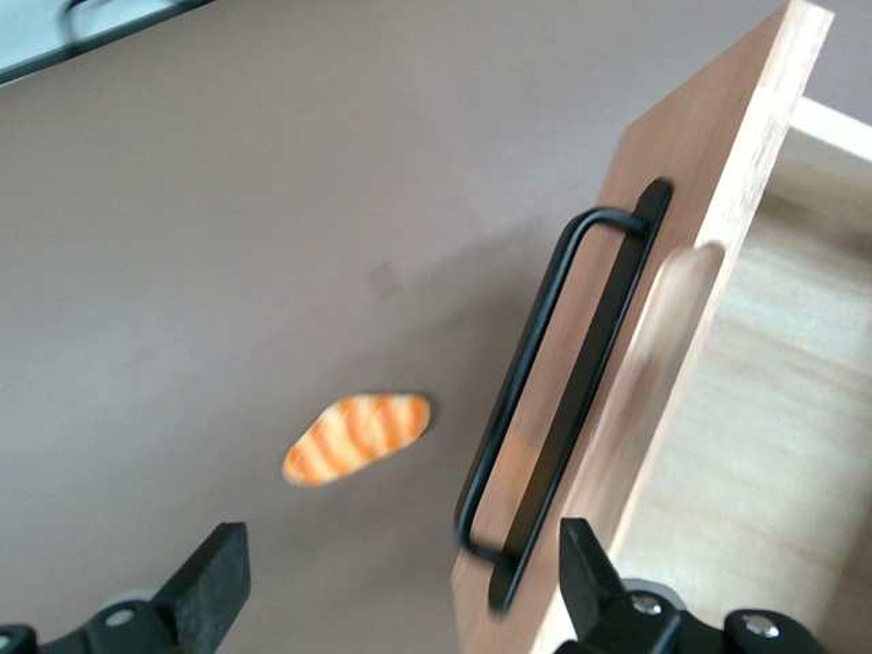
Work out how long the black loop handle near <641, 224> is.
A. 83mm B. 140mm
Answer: B. 140mm
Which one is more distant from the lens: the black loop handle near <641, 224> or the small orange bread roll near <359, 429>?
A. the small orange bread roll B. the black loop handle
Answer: A. the small orange bread roll
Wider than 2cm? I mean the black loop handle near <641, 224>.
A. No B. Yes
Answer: B. Yes
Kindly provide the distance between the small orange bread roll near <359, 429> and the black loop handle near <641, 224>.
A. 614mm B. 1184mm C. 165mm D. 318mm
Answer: D. 318mm
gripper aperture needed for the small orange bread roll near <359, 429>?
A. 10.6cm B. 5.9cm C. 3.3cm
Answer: B. 5.9cm
